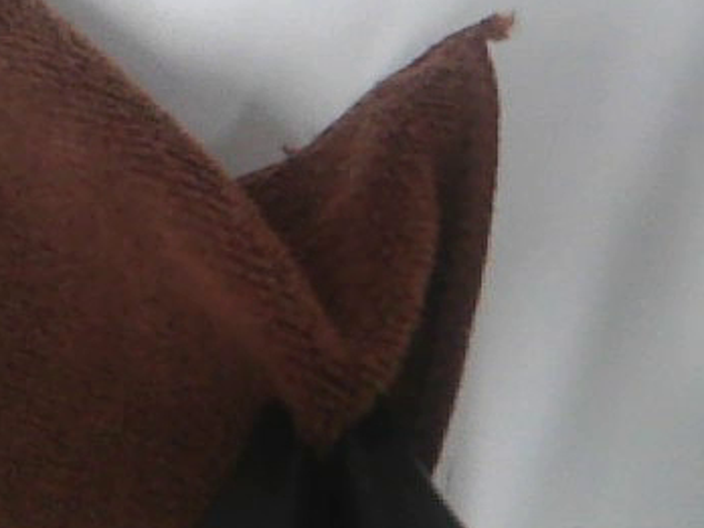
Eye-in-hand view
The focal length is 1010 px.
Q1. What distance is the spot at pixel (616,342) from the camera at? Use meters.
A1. 0.180 m

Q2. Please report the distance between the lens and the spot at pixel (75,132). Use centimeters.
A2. 14.2 cm

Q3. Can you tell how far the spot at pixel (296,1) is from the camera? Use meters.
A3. 0.161 m

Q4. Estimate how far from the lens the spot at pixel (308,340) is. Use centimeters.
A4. 12.3 cm

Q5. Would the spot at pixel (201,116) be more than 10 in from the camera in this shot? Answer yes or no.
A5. no

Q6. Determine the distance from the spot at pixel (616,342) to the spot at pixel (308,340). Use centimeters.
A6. 7.7 cm

